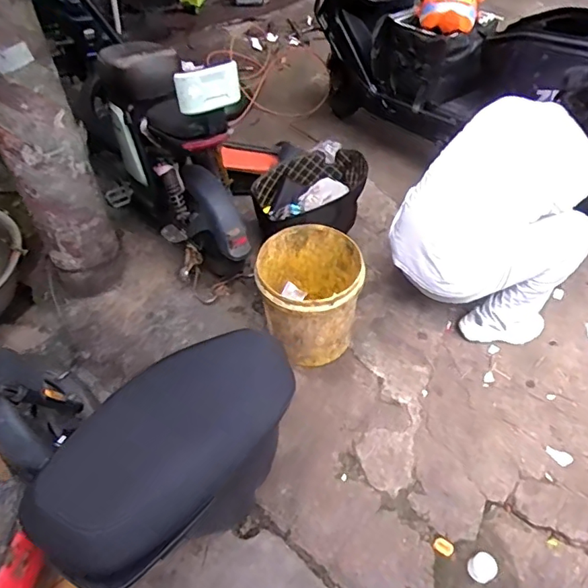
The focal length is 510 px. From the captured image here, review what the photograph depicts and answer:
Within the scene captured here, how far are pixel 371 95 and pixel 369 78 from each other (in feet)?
0.224

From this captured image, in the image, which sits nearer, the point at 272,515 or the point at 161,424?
the point at 161,424

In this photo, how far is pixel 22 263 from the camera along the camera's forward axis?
185.0 cm

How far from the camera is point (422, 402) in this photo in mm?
1533

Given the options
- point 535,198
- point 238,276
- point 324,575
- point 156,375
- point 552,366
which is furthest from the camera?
point 238,276

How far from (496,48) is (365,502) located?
1590 millimetres

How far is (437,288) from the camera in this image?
149.6 cm

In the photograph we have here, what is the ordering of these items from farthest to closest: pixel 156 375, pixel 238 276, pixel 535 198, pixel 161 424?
pixel 238 276 > pixel 535 198 > pixel 156 375 > pixel 161 424

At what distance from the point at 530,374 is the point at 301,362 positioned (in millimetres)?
735

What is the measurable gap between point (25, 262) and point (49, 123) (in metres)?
0.599

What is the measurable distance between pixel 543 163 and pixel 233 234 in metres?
0.921

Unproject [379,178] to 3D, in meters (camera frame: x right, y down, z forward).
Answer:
(0.392, -0.525, 2.292)

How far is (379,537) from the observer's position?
131.4 cm

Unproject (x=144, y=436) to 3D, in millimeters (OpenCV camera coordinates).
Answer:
(-293, 279, 1003)

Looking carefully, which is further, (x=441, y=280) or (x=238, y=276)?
(x=238, y=276)

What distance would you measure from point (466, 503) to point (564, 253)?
0.767 m

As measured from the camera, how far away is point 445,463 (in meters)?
1.416

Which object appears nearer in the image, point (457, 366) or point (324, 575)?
point (324, 575)

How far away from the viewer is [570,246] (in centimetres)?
145.3

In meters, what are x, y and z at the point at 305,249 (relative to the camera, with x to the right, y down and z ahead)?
(0.037, -0.142, 1.634)

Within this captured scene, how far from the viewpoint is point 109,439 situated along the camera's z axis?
0.979m

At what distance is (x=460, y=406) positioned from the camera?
1.523 metres

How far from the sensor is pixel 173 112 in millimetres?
1520
